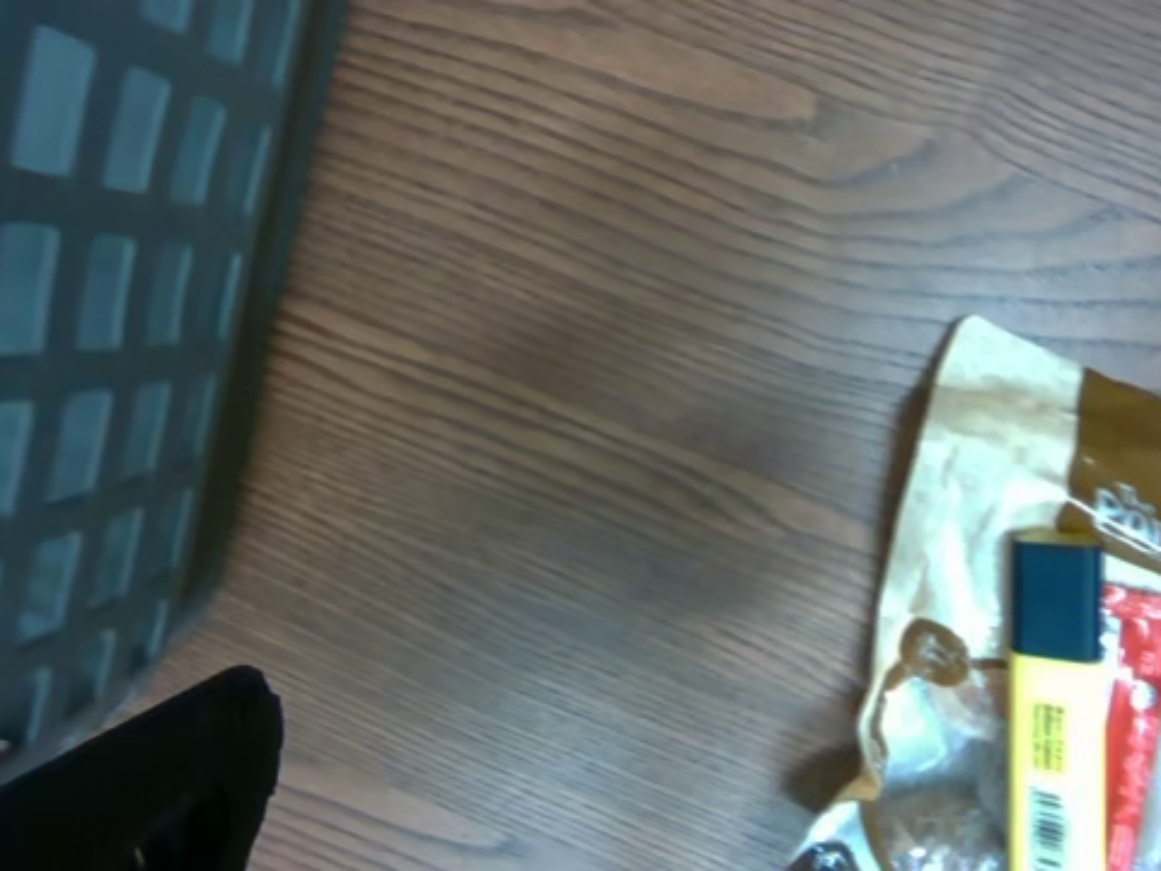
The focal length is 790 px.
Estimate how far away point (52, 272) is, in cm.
15.5
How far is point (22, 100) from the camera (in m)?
0.137
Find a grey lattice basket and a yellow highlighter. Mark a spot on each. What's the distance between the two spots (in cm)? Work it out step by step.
Grey lattice basket: at (122, 112), depth ≈ 16.1 cm
Yellow highlighter: at (1063, 678), depth ≈ 22.2 cm
Offset across the image ≈ 26.1 cm
Depth offset = 22.2 − 16.1 = 6.1 cm
Distance = √(offset across the image² + depth offset²) = √(26.1² + 6.1²) = 26.8 cm
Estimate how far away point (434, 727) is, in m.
0.289
